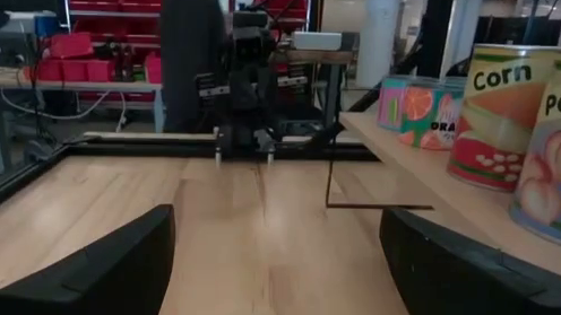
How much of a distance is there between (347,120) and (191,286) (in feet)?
0.923

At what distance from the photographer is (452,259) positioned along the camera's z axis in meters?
0.079

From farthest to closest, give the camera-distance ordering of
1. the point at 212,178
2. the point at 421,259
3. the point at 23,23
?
the point at 23,23
the point at 212,178
the point at 421,259

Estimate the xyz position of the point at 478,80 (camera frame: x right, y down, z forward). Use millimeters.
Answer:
(140, -54, 270)

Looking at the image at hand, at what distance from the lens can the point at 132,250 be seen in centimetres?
7.2

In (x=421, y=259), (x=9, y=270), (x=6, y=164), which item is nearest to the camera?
(x=421, y=259)

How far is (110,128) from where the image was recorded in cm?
373.8

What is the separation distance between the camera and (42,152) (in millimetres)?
663

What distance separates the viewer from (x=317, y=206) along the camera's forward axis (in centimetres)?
57.5

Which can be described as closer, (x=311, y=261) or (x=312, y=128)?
(x=311, y=261)

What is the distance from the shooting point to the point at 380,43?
4.966 meters

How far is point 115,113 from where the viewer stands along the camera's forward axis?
396.7 cm

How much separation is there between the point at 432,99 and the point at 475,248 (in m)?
0.304

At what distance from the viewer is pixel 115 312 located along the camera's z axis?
0.065 meters

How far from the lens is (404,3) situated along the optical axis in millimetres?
4884

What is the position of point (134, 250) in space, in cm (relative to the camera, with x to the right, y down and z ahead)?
(-3.0, 1.9, 7.2)

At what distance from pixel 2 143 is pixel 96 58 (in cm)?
121.4

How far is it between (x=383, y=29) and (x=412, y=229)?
17.360 ft

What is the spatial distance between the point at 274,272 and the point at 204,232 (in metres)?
0.123

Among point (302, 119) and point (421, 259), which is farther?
point (302, 119)

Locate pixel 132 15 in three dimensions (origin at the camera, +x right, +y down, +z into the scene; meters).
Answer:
(-1.671, -1.611, 4.027)

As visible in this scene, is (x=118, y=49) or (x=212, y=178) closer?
(x=212, y=178)
